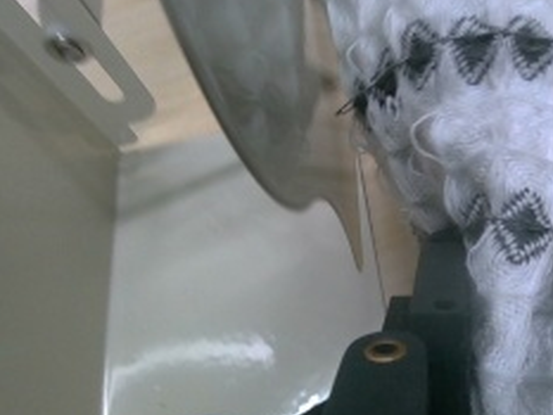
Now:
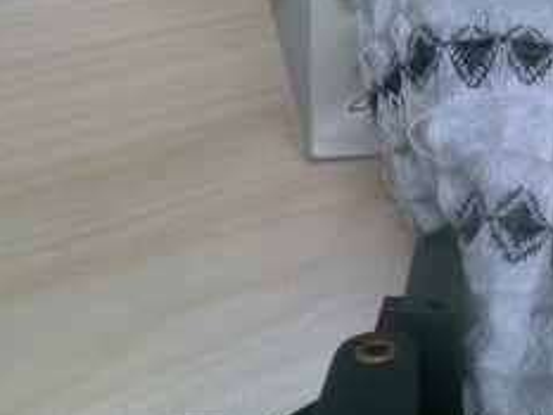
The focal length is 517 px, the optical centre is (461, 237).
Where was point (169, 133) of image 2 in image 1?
out of view
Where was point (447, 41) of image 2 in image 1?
moved
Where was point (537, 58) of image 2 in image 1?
moved
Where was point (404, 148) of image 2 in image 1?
moved
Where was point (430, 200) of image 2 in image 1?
moved
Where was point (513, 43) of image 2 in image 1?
moved
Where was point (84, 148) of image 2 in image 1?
out of view
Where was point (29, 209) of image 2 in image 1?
out of view
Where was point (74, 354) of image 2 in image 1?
out of view
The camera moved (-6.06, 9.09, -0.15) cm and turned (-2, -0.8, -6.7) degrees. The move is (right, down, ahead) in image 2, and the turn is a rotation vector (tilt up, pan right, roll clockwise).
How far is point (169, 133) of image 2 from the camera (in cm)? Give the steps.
Match in image 1: out of view, so can't triangulate
Depth ≈ 13.7 cm
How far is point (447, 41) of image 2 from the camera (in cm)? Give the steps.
Match in image 1: it moved, so can't triangulate
Depth ≈ 9.2 cm
